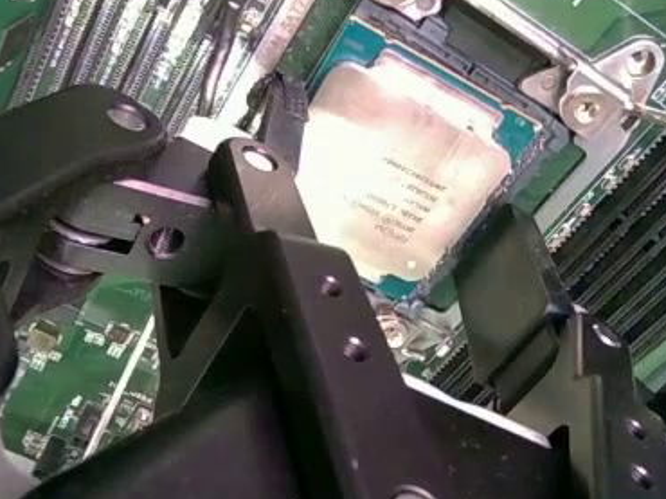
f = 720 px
Q1. Of point (98, 397) and point (465, 305), which one is farther from the camera?
A1. point (98, 397)

Q2. For the log: distance between the socket at pixel (477, 29) and the cpu at pixel (407, 163)? (Unit: millimetres) Leave out the unit.
A2. 30

Q3. What is the depth value of the socket at pixel (477, 29)? (Unit: millimetres) Leave out the unit.
A3. 138

Q4. How far is the cpu at pixel (407, 163) from me, looking through this camera? (Unit: millimetres) Leave out the unit.
A4. 147

Q5. How far would I have to move to get from point (501, 36) to point (98, 397) in a straight line? (Unit: millimetres) Leave out the unit.
A5. 145

Q6. How far is point (310, 101) from me, looking through this camera? (Unit: millimetres) Leave out the unit.
A6. 144

